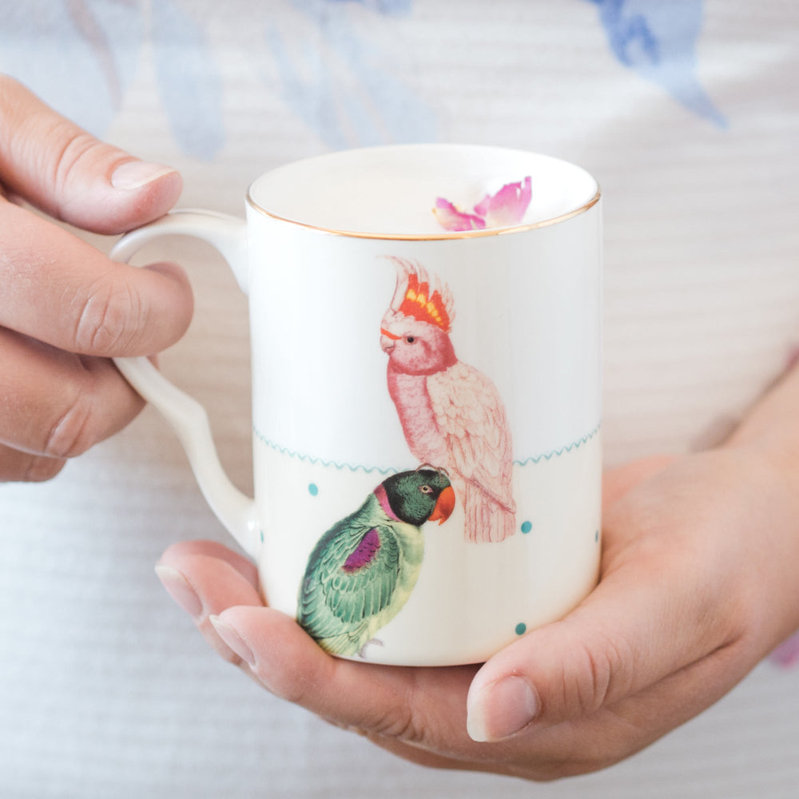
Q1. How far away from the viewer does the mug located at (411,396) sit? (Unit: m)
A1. ~0.294 m.

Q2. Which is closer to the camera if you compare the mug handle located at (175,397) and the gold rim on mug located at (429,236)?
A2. The gold rim on mug.

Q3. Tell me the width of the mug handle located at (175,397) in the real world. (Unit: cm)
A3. ~3.7 cm.

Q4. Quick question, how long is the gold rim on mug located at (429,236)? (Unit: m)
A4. ~0.072 m.

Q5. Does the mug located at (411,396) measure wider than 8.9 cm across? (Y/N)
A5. Y.

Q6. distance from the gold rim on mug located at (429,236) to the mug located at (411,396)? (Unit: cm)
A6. ~3.5 cm.

